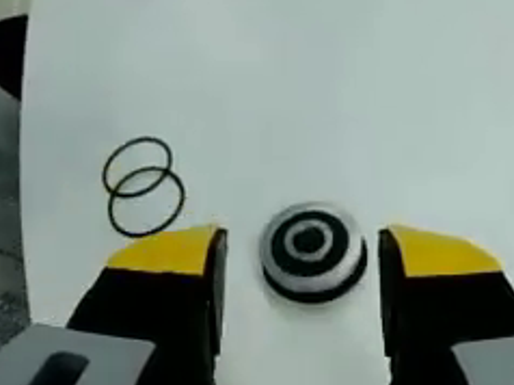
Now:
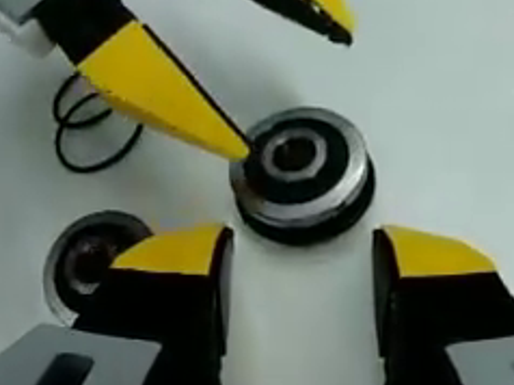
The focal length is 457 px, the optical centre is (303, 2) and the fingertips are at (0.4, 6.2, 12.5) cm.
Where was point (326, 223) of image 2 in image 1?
[331, 290]
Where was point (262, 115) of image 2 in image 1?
[281, 194]
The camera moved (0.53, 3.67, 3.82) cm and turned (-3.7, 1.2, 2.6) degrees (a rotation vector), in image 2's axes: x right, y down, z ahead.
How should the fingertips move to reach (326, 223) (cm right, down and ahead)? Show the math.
In image 1: (331, 290)
Lens distortion: too large to triangulate
Depth by eye ≈ 11.4 cm
Right of the camera ≈ 0.6 cm
Down from the camera ≈ 6.0 cm
Offset = (right, down, depth) - fingertips = (0.6, 6.0, 11.4) - (0.4, 6.2, 12.5) = (0.2, -0.2, -1.1) cm
If I closed now, would that point be between the fingertips? yes
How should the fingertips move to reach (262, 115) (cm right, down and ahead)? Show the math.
In image 1: (281, 194)
Lens distortion: too large to triangulate
Depth by eye ≈ 16.8 cm
Right of the camera = (x - centre x) × depth / focal length = (262 - 303) × 16.8 / 457 = -1.5 cm
Down from the camera = (y - centre y) × depth / focal length = (115 - 2) × 16.8 / 457 = 4.2 cm
Offset = (right, down, depth) - fingertips = (-1.5, 4.2, 16.8) - (0.4, 6.2, 12.5) = (-1.9, -2.0, 4.3) cm
If I closed now, would that point be between the fingertips? no
